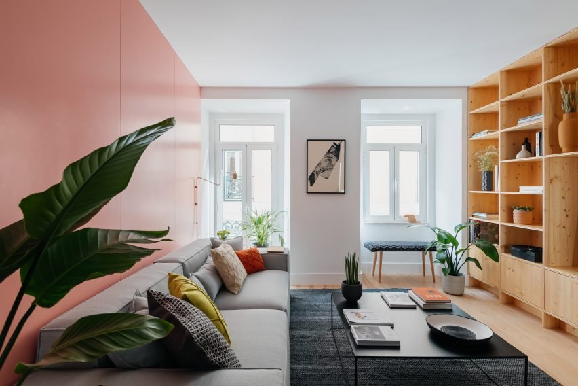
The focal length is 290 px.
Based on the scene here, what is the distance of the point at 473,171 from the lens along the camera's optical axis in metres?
3.90

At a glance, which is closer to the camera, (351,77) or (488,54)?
(488,54)

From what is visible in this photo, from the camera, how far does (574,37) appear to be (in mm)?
2619

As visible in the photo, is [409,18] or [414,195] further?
[414,195]

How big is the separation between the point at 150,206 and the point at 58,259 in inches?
68.3

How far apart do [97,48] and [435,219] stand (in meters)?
4.69

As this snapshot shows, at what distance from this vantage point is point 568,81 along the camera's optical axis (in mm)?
2709

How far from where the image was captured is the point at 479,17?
7.83ft

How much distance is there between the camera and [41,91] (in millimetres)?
1260

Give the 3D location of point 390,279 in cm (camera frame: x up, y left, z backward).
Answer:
(-125, -146, -424)

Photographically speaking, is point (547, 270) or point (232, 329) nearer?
point (232, 329)

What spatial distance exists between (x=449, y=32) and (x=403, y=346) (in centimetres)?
261

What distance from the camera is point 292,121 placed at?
3971mm

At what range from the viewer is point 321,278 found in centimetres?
395

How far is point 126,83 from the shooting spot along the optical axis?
6.47 ft

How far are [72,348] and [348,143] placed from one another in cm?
373

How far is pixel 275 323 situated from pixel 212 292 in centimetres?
55

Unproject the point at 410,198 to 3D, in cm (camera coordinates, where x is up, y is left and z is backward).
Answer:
(-8, -195, -472)

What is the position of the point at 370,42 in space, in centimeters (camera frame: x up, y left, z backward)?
(143, -78, -280)

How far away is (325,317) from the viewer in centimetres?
290

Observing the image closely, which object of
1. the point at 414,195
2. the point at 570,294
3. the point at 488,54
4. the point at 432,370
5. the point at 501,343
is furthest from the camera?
the point at 414,195

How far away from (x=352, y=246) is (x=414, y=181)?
5.48ft

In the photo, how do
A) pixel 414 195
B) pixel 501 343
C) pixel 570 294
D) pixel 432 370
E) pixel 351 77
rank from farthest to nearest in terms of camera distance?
pixel 414 195 > pixel 351 77 > pixel 570 294 > pixel 432 370 > pixel 501 343
